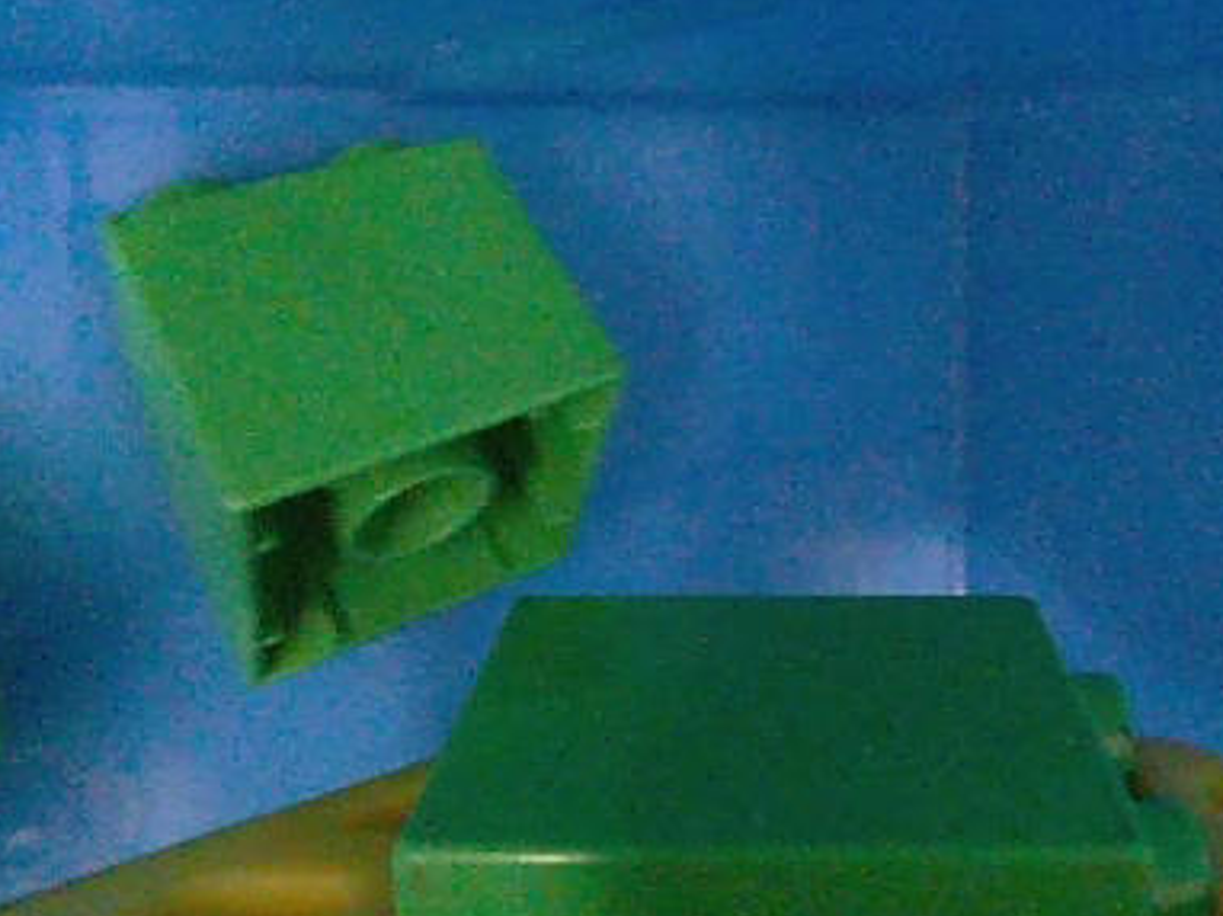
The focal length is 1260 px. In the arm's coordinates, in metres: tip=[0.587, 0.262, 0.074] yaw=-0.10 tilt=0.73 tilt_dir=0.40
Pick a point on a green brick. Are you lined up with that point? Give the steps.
Green brick: at (766, 840)
Spot straight below the gripper: (515, 621)
Error right in the picture ≈ -0.021 m (as if seen from straight overhead; perspective puts the point's pixel right of the landing spot)
Error up in the picture ≈ 0.014 m (as if seen from straight overhead; perspective puts the point's pixel below the landing spot)
Picture right, in the arm's axes = (cos(yaw), sin(yaw)) = (cos(-0.10), sin(-0.10)) = (0.995, -0.100)
Picture up, in the arm's axes = (-sin(yaw), cos(yaw)) = (0.100, 0.995)
Move = error right · picture right + error up · picture up = -0.021 · (0.995, -0.100) + 0.014 · (0.100, 0.995) = (-0.019, 0.016) m
Target = tip + move = (0.587, 0.262) + (-0.019, 0.016) = (0.568, 0.278) m
Length of the move = √((-0.019)² + 0.016²) = 0.025 m
Lined up (within 0.02 m)? 0.025 ≥ 0.02, so no
